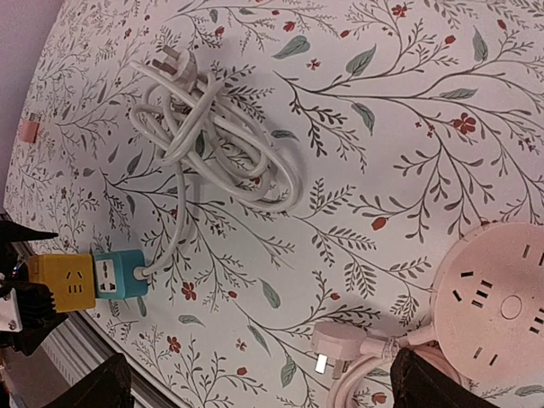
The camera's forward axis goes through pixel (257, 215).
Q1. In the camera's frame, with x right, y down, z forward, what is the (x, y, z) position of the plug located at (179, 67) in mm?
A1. (-66, -124, 233)

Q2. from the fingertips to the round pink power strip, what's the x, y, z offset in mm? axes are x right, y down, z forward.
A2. (131, -14, 46)

